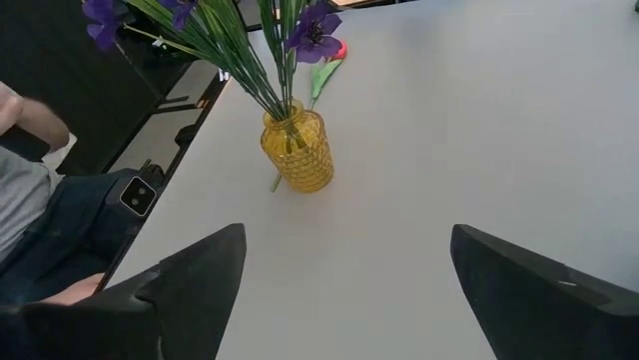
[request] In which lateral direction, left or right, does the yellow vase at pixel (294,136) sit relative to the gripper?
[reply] Left
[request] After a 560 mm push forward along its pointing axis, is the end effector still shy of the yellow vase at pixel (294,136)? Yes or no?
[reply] No
